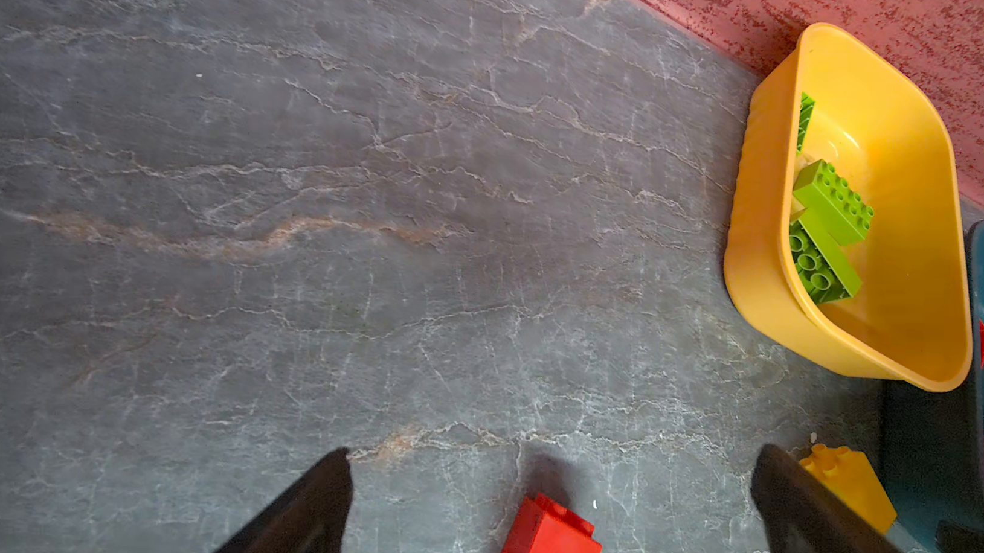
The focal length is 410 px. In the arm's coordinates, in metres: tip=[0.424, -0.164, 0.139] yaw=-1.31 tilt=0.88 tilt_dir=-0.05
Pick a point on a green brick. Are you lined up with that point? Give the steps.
Green brick: pixel (825, 194)
Where the gripper would land, going straight down: (458, 436)
Offset right in the image ~ 0.276 m
Offset up in the image ~ 0.160 m
Image right, in the arm's axes = (cos(yaw), sin(yaw)) = (cos(-1.31), sin(-1.31)) = (0.258, -0.966)
Image up, in the arm's axes = (-sin(yaw), cos(yaw)) = (0.966, 0.258)
Move = offset right * image right + offset up * image up = 0.276 * (0.258, -0.966) + 0.160 * (0.966, 0.258) = (0.226, -0.225) m
New position = tip + move = (0.424, -0.164) + (0.226, -0.225) = (0.650, -0.389) m
Length of the move = sqrt(0.226**2 + (-0.225)**2) = 0.319 m
Lined up (within 0.02 m)? 0.319 >= 0.02, so no
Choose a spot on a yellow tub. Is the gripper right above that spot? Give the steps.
Yellow tub: pixel (897, 332)
Where the gripper would land, going straight down: (458, 436)
Offset right in the image ~ 0.322 m
Offset up in the image ~ 0.059 m
Image right, in the arm's axes = (cos(yaw), sin(yaw)) = (cos(-1.31), sin(-1.31)) = (0.258, -0.966)
Image up, in the arm's axes = (-sin(yaw), cos(yaw)) = (0.966, 0.258)
Move = offset right * image right + offset up * image up = 0.322 * (0.258, -0.966) + 0.059 * (0.966, 0.258) = (0.140, -0.296) m
New position = tip + move = (0.424, -0.164) + (0.140, -0.296) = (0.564, -0.460) m
Length of the move = sqrt(0.140**2 + (-0.296)**2) = 0.327 m
Lined up (within 0.02 m)? 0.327 >= 0.02, so no
